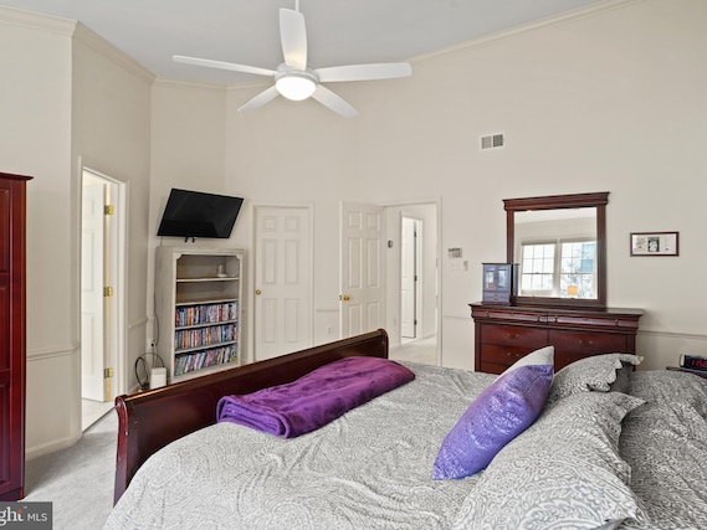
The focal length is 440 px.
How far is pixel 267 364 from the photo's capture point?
2.35 m

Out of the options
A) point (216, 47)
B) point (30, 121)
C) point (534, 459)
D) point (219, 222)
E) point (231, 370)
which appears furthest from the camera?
point (219, 222)

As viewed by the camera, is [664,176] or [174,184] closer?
[664,176]

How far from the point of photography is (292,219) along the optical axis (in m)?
5.23

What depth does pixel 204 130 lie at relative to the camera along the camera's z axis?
5008mm

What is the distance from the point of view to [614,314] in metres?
3.31

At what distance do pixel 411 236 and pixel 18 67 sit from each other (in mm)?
5355

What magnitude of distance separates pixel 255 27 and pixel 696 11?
3546mm

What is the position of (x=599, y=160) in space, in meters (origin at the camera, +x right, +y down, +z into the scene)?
(2.13, -0.90, 3.74)

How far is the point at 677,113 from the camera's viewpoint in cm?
341

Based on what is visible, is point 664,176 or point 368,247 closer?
point 664,176

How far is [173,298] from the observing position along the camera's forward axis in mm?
4488

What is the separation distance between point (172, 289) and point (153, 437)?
9.76ft

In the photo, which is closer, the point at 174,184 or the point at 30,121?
the point at 30,121

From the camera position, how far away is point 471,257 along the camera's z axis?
4421mm

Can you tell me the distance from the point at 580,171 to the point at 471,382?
243cm

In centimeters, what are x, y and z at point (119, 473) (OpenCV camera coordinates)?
(-87, 78, 166)

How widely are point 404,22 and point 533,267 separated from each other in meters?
2.48

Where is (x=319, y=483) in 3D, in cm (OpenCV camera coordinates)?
(-11, 69, 139)

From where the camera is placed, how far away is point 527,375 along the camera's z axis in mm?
1558

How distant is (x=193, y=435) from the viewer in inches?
67.8

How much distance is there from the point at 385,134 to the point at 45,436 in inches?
164

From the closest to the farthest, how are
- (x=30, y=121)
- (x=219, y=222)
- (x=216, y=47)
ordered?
(x=30, y=121)
(x=216, y=47)
(x=219, y=222)
